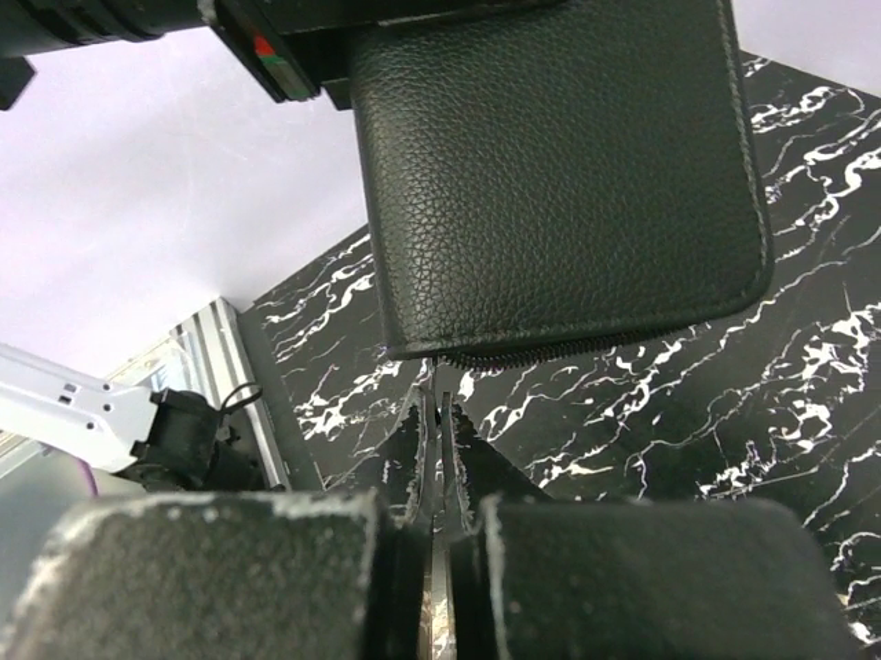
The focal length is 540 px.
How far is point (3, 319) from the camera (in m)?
0.661
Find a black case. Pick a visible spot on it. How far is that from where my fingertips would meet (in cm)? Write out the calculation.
Where the fingertips would meet: at (439, 406), depth ≈ 14.9 cm
Black case: at (567, 198), depth ≈ 13.4 cm
Forward = object depth − fingertip depth = 13.4 − 14.9 = -1.5 cm
Right of the fingertips ≈ 3.2 cm
Down from the fingertips ≈ -5.3 cm
Distance = √(forward² + right² + down²) = √((-1.5)² + 3.2² + (-5.3)²) = 6.4 cm
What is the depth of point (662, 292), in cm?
13.1
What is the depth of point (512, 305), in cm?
13.3
